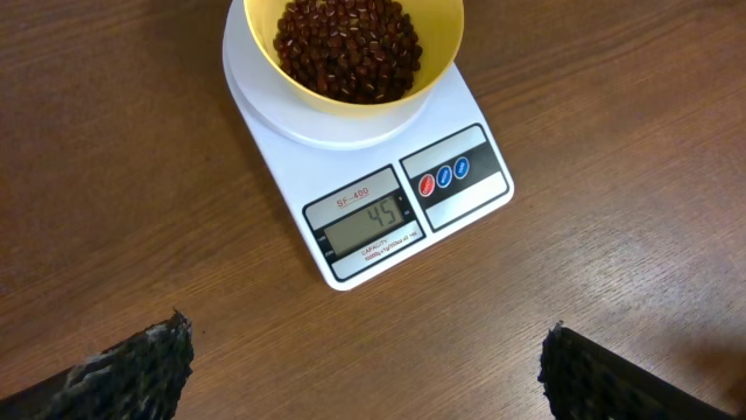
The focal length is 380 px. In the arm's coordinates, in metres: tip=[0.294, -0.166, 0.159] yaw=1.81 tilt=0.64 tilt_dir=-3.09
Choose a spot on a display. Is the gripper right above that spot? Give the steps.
Display: at (379, 217)
Where the gripper would land: (337, 302)
Offset right in the picture: about 0.025 m
Offset up in the picture: about 0.057 m
Picture right, in the arm's axes = (cos(yaw), sin(yaw)) = (cos(1.81), sin(1.81)) = (-0.237, 0.972)
Picture up, in the arm's axes = (-sin(yaw), cos(yaw)) = (-0.972, -0.237)
Move = offset right * picture right + offset up * picture up = 0.025 * (-0.237, 0.972) + 0.057 * (-0.972, -0.237) = (-0.061, 0.011) m
Target = tip + move = (0.294, -0.166) + (-0.061, 0.011) = (0.233, -0.155) m
Length of the move = sqrt((-0.061)^2 + 0.011^2) = 0.062 m
Lined up (within 0.02 m)? 0.062 >= 0.02, so no
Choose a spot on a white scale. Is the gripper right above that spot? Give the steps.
White scale: at (392, 176)
Where the gripper would land: (337, 302)
Offset right in the picture: about 0.033 m
Offset up in the picture: about 0.085 m
Picture right, in the arm's axes = (cos(yaw), sin(yaw)) = (cos(1.81), sin(1.81)) = (-0.237, 0.972)
Picture up, in the arm's axes = (-sin(yaw), cos(yaw)) = (-0.972, -0.237)
Move = offset right * picture right + offset up * picture up = 0.033 * (-0.237, 0.972) + 0.085 * (-0.972, -0.237) = (-0.090, 0.012) m
Target = tip + move = (0.294, -0.166) + (-0.090, 0.012) = (0.204, -0.154) m
Length of the move = sqrt((-0.090)^2 + 0.012^2) = 0.091 m
Lined up (within 0.02 m)? 0.091 >= 0.02, so no
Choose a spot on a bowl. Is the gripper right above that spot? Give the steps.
Bowl: at (428, 21)
Where the gripper would land: (337, 302)
Offset right in the picture: about 0.049 m
Offset up in the picture: about 0.177 m
Picture right, in the arm's axes = (cos(yaw), sin(yaw)) = (cos(1.81), sin(1.81)) = (-0.237, 0.972)
Picture up, in the arm's axes = (-sin(yaw), cos(yaw)) = (-0.972, -0.237)
Move = offset right * picture right + offset up * picture up = 0.049 * (-0.237, 0.972) + 0.177 * (-0.972, -0.237) = (-0.184, 0.006) m
Target = tip + move = (0.294, -0.166) + (-0.184, 0.006) = (0.110, -0.160) m
Length of the move = sqrt((-0.184)^2 + 0.006^2) = 0.184 m
Lined up (within 0.02 m)? 0.184 >= 0.02, so no
